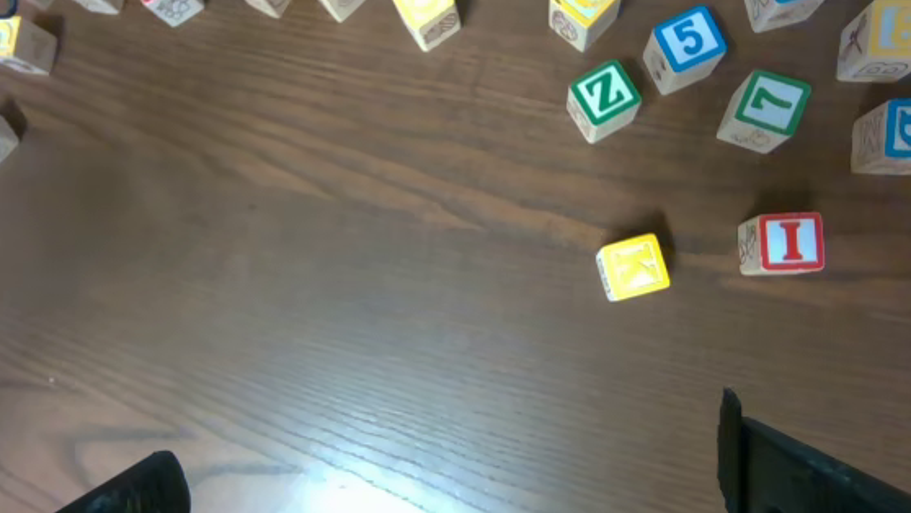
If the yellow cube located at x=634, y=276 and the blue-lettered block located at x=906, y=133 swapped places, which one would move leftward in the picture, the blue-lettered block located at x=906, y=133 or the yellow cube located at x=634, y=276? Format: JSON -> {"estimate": "the blue-lettered block"}
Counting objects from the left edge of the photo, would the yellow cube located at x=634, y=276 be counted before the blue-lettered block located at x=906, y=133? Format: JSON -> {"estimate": "yes"}
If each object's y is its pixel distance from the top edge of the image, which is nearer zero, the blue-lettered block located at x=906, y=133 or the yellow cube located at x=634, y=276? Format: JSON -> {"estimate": "the blue-lettered block"}
